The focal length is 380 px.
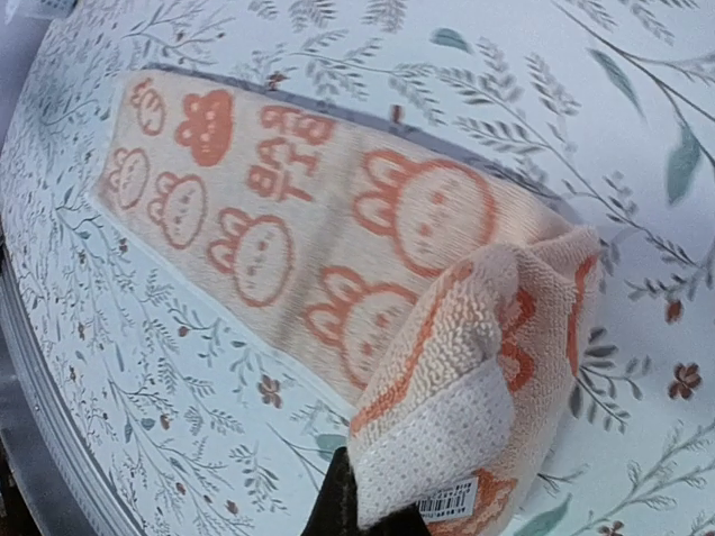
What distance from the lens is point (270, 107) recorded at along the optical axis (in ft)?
0.655

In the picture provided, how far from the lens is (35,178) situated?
0.402 m

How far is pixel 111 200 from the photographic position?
0.898ft

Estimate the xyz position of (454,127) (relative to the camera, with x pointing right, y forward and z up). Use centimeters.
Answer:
(4.4, 16.2, 6.4)

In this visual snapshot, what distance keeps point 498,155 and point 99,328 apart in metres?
0.342

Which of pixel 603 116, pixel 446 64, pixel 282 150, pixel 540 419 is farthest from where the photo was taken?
pixel 282 150

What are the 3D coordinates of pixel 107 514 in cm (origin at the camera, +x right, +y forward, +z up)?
(-28.6, 31.0, -28.1)

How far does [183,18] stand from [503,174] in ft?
0.961

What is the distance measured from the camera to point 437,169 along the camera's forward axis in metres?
0.157

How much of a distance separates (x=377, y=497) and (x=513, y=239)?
0.105 m

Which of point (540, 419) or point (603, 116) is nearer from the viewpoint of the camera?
point (540, 419)

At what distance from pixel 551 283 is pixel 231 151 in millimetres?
185

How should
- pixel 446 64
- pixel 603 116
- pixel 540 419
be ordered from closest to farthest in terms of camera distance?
pixel 540 419
pixel 603 116
pixel 446 64

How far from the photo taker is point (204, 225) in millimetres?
220

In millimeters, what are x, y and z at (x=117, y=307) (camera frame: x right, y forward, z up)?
(-200, 276, -33)

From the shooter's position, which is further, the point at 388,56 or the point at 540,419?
the point at 388,56

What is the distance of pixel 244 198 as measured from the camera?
0.206 m

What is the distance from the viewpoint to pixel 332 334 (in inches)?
7.13

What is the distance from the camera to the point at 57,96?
387 millimetres

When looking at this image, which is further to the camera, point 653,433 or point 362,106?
point 362,106

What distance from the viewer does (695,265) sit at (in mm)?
116

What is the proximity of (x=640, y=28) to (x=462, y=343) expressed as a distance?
0.175 m

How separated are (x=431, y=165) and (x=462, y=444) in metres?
0.120
